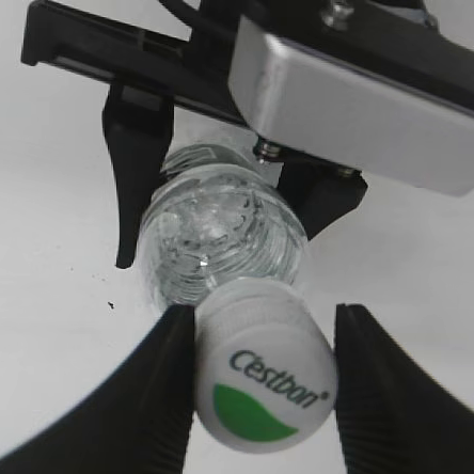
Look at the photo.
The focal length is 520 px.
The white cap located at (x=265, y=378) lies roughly 0.018 meters from the fingertips.
